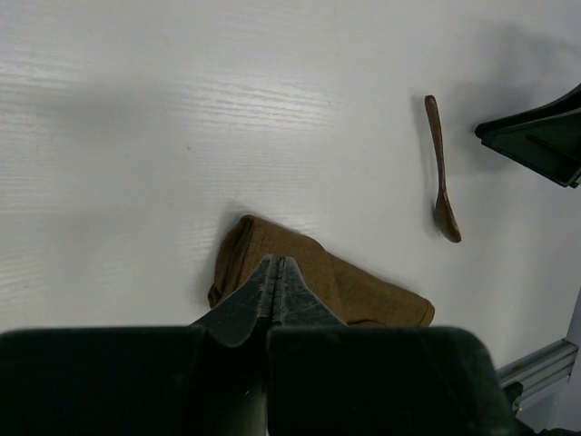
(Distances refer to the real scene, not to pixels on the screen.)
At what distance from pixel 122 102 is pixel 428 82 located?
269 mm

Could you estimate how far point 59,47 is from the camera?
196 mm

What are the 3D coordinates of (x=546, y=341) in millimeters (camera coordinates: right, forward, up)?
(460, 637, -214)

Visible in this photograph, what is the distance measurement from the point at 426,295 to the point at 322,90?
0.890 ft

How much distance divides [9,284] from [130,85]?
0.463ft

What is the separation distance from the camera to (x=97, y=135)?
0.215 metres

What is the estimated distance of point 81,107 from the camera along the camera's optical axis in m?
0.208

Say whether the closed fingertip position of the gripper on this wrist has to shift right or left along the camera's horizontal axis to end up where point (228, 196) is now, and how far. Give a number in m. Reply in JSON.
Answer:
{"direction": "left", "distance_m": 0.043}

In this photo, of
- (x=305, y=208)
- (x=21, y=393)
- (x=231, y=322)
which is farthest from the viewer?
(x=305, y=208)

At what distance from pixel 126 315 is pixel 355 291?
0.194 metres

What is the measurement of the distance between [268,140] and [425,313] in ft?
0.816

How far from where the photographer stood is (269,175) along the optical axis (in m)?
0.280

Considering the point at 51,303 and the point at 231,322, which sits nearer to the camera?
the point at 231,322

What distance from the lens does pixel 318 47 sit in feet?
0.892

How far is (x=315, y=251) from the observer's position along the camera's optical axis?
29.2 centimetres

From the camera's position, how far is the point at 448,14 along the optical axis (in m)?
0.327

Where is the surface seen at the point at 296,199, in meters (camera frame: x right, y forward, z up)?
(0.003, 0.297, 0.020)

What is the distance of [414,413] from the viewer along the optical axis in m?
0.029

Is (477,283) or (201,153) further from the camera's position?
(477,283)

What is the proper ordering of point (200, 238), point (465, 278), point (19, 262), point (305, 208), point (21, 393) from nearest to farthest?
1. point (21, 393)
2. point (19, 262)
3. point (200, 238)
4. point (305, 208)
5. point (465, 278)

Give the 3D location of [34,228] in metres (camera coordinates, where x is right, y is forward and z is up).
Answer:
(-0.156, 0.212, -0.003)

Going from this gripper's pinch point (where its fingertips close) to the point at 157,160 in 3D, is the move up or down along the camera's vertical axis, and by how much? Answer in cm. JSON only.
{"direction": "up", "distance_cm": 5.8}

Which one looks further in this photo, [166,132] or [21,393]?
[166,132]

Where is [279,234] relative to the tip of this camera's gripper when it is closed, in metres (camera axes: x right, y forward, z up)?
(-0.005, 0.119, 0.007)

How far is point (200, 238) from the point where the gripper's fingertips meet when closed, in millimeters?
132

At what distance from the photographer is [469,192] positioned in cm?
41.1

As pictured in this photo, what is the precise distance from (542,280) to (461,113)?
361 millimetres
